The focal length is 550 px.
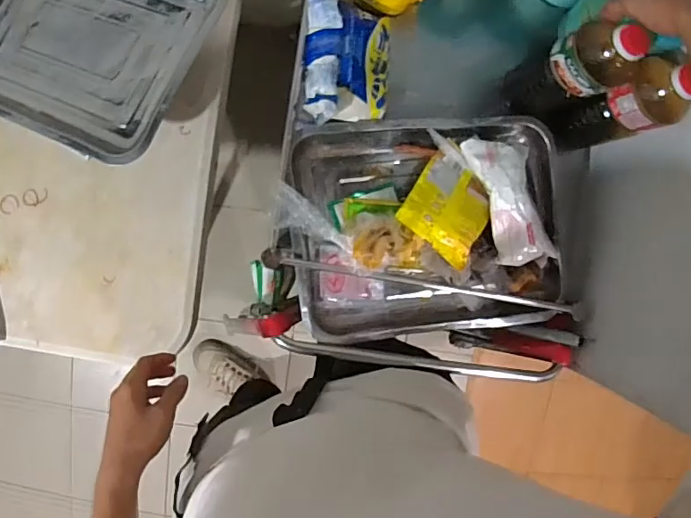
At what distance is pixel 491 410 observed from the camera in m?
1.50

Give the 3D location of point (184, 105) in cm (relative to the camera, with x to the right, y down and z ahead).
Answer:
(-19.3, -19.5, 64.7)

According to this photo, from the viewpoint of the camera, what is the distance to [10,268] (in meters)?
0.65

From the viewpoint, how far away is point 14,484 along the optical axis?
55.08 inches

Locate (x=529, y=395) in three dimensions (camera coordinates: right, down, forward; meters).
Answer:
(0.548, 0.379, 1.513)

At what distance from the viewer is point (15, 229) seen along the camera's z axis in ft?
2.14

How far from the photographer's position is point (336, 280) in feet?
2.22

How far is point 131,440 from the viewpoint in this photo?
47.6 cm

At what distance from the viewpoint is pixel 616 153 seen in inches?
27.75

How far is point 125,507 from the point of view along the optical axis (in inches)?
17.53

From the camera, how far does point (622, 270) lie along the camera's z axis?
0.67 metres

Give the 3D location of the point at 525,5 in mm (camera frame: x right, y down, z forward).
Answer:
(275, -380, 724)
